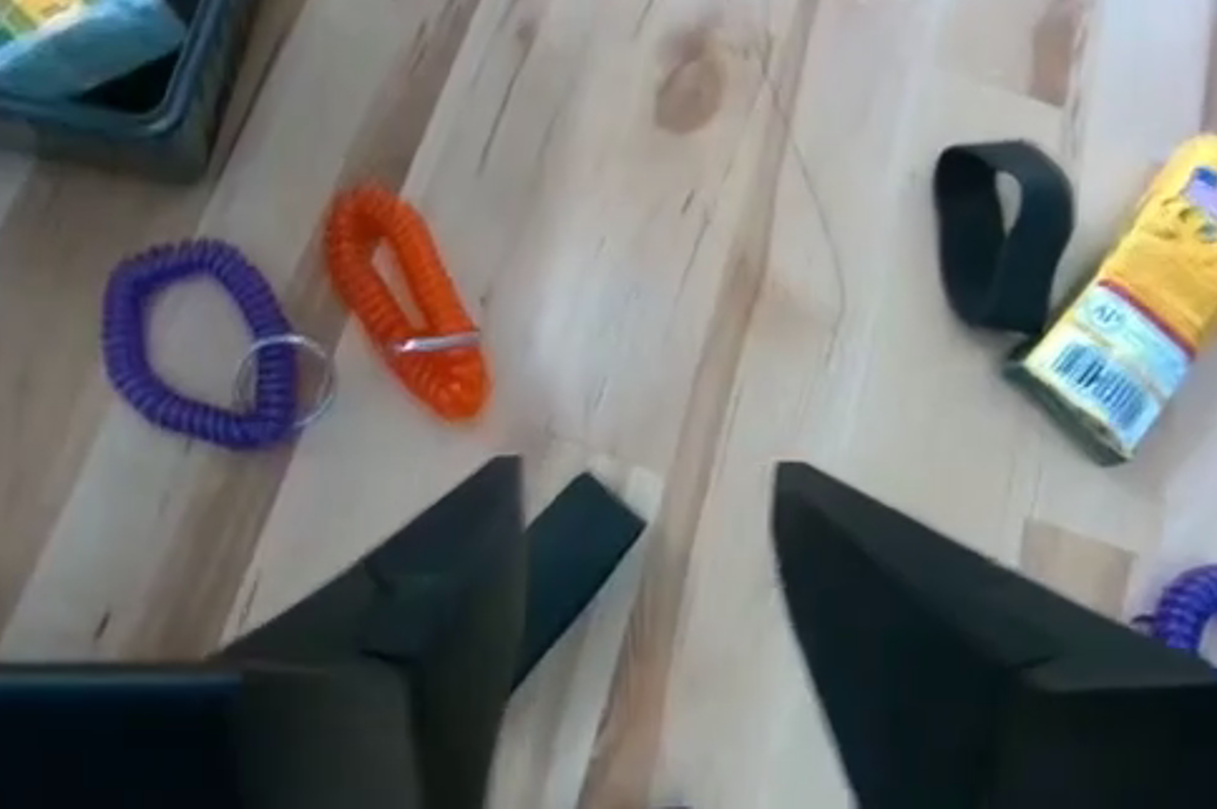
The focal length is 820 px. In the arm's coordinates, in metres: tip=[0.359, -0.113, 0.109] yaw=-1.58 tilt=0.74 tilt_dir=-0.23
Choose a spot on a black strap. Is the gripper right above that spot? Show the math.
Black strap: at (999, 260)
Going straight down, the gripper lands at: (545, 574)
Error right in the image ≈ 0.113 m
Error up in the image ≈ 0.078 m
Image right, in the arm's axes = (cos(yaw), sin(yaw)) = (cos(-1.58), sin(-1.58)) = (-0.009, -1.000)
Image up, in the arm's axes = (-sin(yaw), cos(yaw)) = (1.000, -0.009)
Move = error right · image right + error up · image up = 0.113 · (-0.009, -1.000) + 0.078 · (1.000, -0.009) = (0.077, -0.114) m
New position = tip + move = (0.359, -0.113) + (0.077, -0.114) = (0.436, -0.227) m
Distance to move = √(0.077² + (-0.114)²) = 0.138 m
Lined up (within 0.02 m)? 0.138 ≥ 0.02, so no
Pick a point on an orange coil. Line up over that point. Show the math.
Orange coil: at (373, 217)
Going straight down, the gripper lands at: (545, 574)
Error right in the image ≈ -0.045 m
Error up in the image ≈ 0.085 m
Image right, in the arm's axes = (cos(yaw), sin(yaw)) = (cos(-1.58), sin(-1.58)) = (-0.009, -1.000)
Image up, in the arm's axes = (-sin(yaw), cos(yaw)) = (1.000, -0.009)
Move = error right · image right + error up · image up = -0.045 · (-0.009, -1.000) + 0.085 · (1.000, -0.009) = (0.085, 0.044) m
New position = tip + move = (0.359, -0.113) + (0.085, 0.044) = (0.444, -0.069) m
Distance to move = √(0.085² + 0.044²) = 0.096 m
Lined up before moving (within 0.02 m)? 0.096 ≥ 0.02, so no
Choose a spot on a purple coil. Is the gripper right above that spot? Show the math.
Purple coil: at (250, 430)
Going straight down, the gripper lands at: (545, 574)
Error right in the image ≈ -0.068 m
Error up in the image ≈ 0.030 m
Image right, in the arm's axes = (cos(yaw), sin(yaw)) = (cos(-1.58), sin(-1.58)) = (-0.009, -1.000)
Image up, in the arm's axes = (-sin(yaw), cos(yaw)) = (1.000, -0.009)
Move = error right · image right + error up · image up = -0.068 · (-0.009, -1.000) + 0.030 · (1.000, -0.009) = (0.031, 0.068) m
New position = tip + move = (0.359, -0.113) + (0.031, 0.068) = (0.390, -0.045) m
Distance to move = √(0.031² + 0.068²) = 0.075 m
Lined up (within 0.02 m)? 0.075 ≥ 0.02, so no
